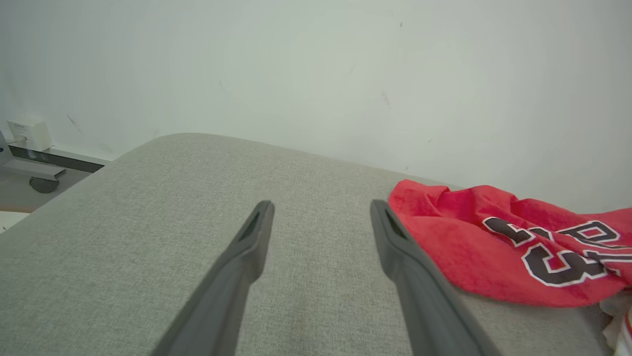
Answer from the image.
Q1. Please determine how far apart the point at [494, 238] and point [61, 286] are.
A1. About 368mm, straight-line.

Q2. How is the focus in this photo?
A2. The gripper fingers look a bit blurry, while the surface and red cloth are fairly clear.

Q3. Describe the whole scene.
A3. Two dark gripper fingers reach in from the bottom of the view over a grey, fabric-like surface with a rounded corner. A crumpled red cloth with black characters edged in white lies on the right side. Behind the surface is a pale wall with a few small marks, and a white box-like fitting is on the far left.

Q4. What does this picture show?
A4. A two-fingered gripper is held over a plain grey surface, with a red cloth bearing black and white lettering or numbers on the right and a pale wall behind.

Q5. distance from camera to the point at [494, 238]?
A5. 241mm.

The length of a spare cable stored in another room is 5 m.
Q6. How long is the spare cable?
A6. It is 5 m long.

